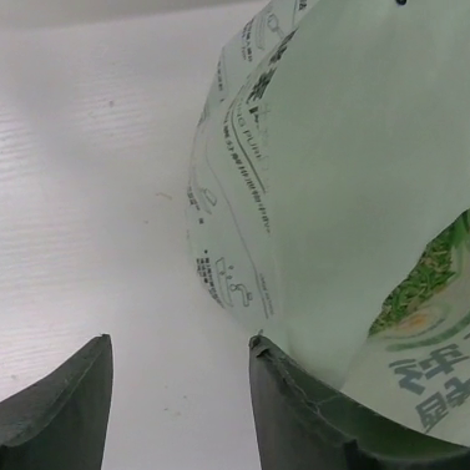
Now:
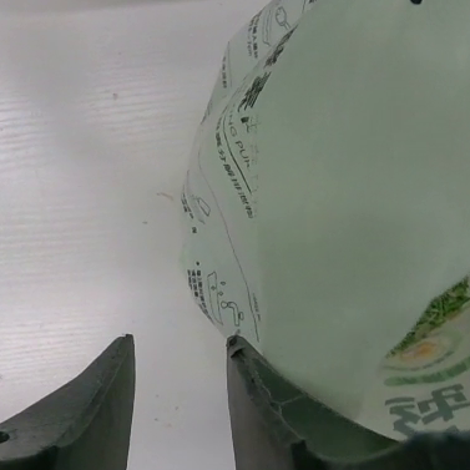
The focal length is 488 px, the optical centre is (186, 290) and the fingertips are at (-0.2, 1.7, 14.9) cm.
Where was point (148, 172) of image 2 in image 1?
[147, 174]
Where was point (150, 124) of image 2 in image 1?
[146, 128]
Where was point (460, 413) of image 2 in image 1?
[459, 365]
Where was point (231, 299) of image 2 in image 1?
[239, 282]
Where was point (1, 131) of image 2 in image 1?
[4, 141]
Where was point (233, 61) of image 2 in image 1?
[228, 65]
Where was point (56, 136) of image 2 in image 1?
[57, 144]
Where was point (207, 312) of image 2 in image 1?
[217, 296]
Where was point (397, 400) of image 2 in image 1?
[399, 362]
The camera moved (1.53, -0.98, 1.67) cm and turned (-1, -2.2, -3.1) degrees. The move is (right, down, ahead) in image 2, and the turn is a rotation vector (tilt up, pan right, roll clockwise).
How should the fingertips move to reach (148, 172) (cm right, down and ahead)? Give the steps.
Same point in image 1: (147, 174)
Lens distortion: small
Corrected for the turn = (147, 174) rotated by (1, 2.2, 3.1) degrees = (172, 164)
Disparity in x = 172 - 148 = 24 px
Pixels from centre = 172 - 186 = -14 px
Depth = (focal length * move right - pixels from centre * move ahead) / disparity = (488 * 1.53 - (-14) * 1.67) / 24 = (746.64 - (-23.38)) / 24 = 770.02 / 24 = 32.1 cm
Right of the camera = (x - centre x) * depth / focal length = (148 - 186) * 32.1 / 488 = -2.5 cm
Down from the camera = (y - centre y) * depth / focal length = (172 - 290) * 32.1 / 488 = -7.8 cm
From the fingertips = (right, down, depth) - fingertips = (-2.5, -7.8, 32.1) - (-0.2, 1.7, 14.9) = (-2.3, -9.5, 17.2) cm
Is that point where the fingertips would close? no
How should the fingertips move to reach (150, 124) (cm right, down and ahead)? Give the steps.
Same point in image 1: (146, 128)
Lens distortion: small
Corrected for the turn = (146, 128) rotated by (1, 2.2, 3.1) degrees = (174, 117)
Disparity in x = 174 - 150 = 24 px
Pixels from centre = 174 - 186 = -12 px
Depth = (focal length * move right - pixels from centre * move ahead) / disparity = (488 * 1.53 - (-12) * 1.67) / 24 = (746.64 - (-20.04)) / 24 = 766.68 / 24 = 31.9 cm
Right of the camera = (x - centre x) * depth / focal length = (150 - 186) * 31.9 / 488 = -2.4 cm
Down from the camera = (y - centre y) * depth / focal length = (124 - 290) * 31.9 / 488 = -10.9 cm
From the fingertips = (right, down, depth) - fingertips = (-2.4, -10.9, 31.9) - (-0.2, 1.7, 14.9) = (-2.2, -12.6, 17.0) cm
Is that point where the fingertips would close? no
